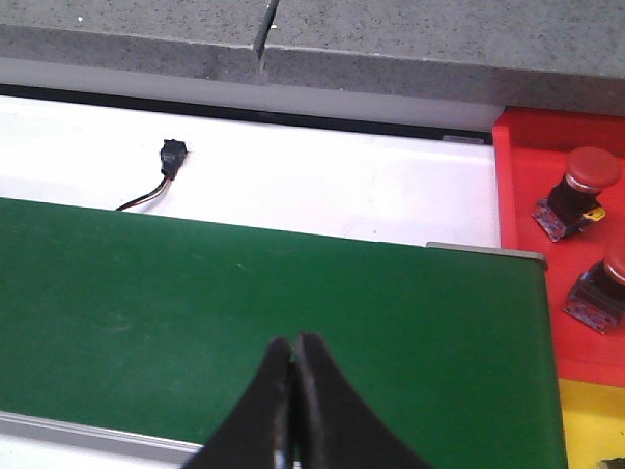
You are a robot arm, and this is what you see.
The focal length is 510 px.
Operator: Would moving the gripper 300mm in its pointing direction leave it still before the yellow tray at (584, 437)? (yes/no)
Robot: No.
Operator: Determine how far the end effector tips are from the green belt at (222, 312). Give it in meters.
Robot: 0.214m.
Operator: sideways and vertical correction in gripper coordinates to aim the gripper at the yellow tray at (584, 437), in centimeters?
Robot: 18.9cm to the right and 17.1cm down.
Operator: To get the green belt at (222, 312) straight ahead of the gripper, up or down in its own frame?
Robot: Down.
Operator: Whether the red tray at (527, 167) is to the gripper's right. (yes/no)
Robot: Yes.
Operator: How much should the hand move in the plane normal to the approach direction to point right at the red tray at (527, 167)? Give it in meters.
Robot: 0.211m to the right and 0.035m down.
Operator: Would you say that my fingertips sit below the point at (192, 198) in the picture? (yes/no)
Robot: Yes.
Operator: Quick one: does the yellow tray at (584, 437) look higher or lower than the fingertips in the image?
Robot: Lower.
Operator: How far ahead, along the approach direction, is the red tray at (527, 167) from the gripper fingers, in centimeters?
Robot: 36.7cm.
